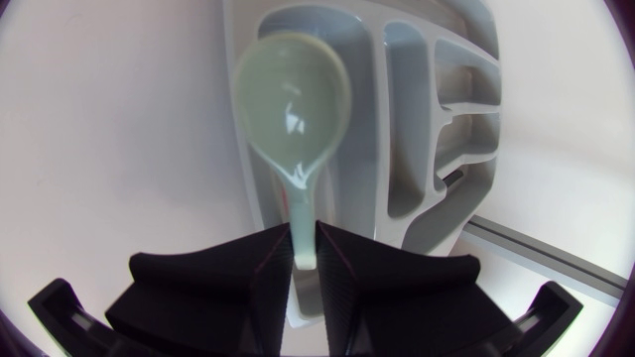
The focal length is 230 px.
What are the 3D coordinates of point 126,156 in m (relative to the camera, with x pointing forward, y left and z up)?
(0.085, 0.090, 0.005)

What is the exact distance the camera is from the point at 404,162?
151mm

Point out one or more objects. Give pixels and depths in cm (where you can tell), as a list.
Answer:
- spoon (296, 109)
- grey organizer (417, 149): 14.2 cm

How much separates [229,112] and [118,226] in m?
0.090

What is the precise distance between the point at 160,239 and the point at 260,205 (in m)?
0.068

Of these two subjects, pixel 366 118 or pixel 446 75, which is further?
pixel 446 75

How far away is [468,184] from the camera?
11.07 inches

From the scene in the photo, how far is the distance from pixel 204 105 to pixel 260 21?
5.0 centimetres

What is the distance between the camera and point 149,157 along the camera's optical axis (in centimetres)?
9.2

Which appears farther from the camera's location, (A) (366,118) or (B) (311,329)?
(B) (311,329)

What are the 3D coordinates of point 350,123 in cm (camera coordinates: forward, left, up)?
(12.1, -2.3, 2.4)

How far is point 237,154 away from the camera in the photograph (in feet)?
0.385

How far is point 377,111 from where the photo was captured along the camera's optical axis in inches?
4.27

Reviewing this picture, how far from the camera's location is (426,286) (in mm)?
38

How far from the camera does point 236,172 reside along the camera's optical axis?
0.120 m

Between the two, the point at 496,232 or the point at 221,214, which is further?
the point at 496,232

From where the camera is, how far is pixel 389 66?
0.452 feet

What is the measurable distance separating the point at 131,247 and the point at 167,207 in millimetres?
36
